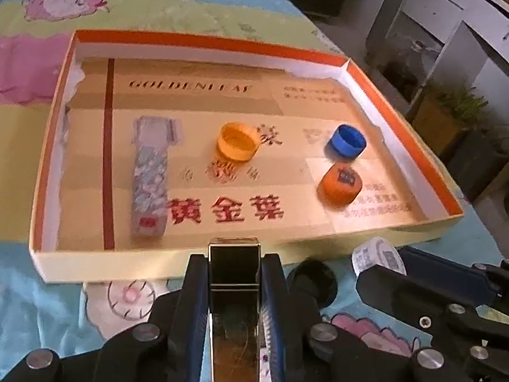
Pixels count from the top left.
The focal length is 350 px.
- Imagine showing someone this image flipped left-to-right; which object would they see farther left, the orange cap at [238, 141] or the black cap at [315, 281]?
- The black cap
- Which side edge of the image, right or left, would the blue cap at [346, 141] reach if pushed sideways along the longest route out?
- Left
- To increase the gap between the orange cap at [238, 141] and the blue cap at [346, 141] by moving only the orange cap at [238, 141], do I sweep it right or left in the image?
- Left
